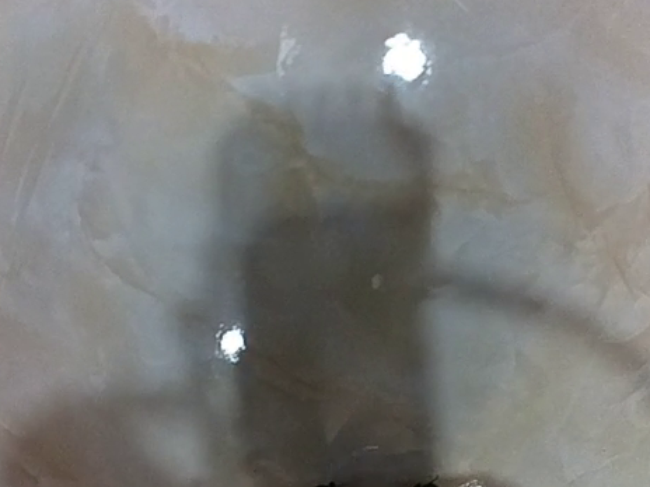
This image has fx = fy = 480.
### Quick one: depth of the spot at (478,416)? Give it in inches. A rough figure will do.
Around 3 in

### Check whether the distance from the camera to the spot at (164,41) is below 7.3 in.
Yes

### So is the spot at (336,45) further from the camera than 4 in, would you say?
No

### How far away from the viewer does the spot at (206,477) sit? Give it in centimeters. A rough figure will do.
Around 9 cm

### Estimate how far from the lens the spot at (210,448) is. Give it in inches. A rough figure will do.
Around 4 in

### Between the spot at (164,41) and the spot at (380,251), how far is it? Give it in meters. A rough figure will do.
Around 0.05 m

